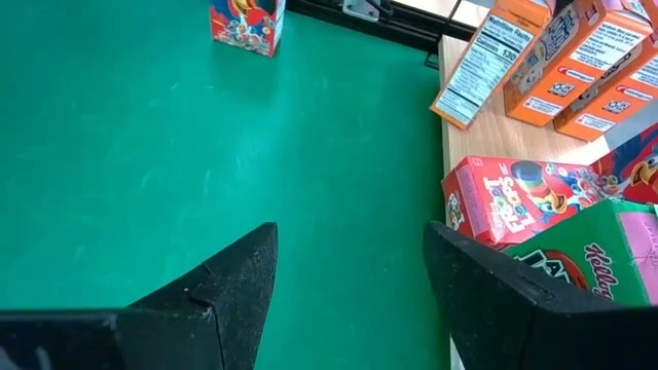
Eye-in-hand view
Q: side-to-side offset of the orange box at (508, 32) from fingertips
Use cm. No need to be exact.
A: Something like 13 cm to the right.
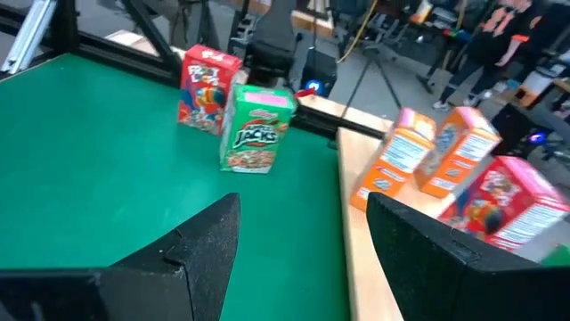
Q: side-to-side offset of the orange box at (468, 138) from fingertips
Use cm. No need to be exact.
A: Something like 24 cm to the right.
